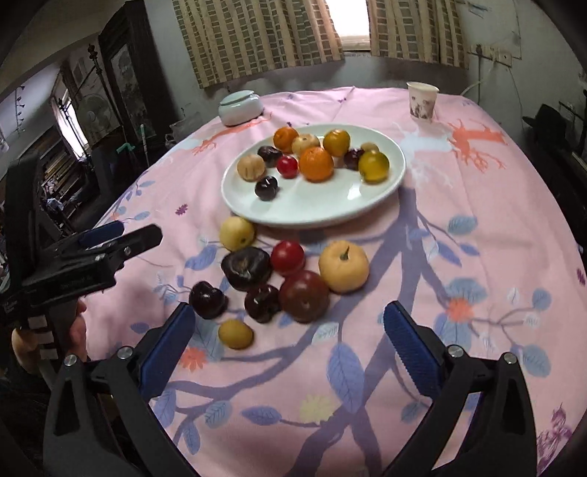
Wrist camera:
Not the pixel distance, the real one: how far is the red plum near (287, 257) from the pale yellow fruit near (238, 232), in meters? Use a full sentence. distance from the red plum near (287, 257) to the pale yellow fruit near (238, 232) is roughly 0.068 m
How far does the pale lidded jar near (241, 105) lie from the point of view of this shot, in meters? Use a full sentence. The pale lidded jar near (241, 105) sits 0.564 m from the camera.
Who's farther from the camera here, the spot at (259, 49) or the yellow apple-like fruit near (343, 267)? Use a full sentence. Of the spot at (259, 49) and the yellow apple-like fruit near (343, 267), the more distant from the viewpoint is the spot at (259, 49).
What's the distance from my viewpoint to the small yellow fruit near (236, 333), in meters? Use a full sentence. The range from the camera to the small yellow fruit near (236, 333) is 0.166 m.
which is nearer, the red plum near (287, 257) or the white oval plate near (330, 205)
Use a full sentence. Comparing the red plum near (287, 257) with the white oval plate near (330, 205), the nearer to the camera is the red plum.
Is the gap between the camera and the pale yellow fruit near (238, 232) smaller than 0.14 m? No.
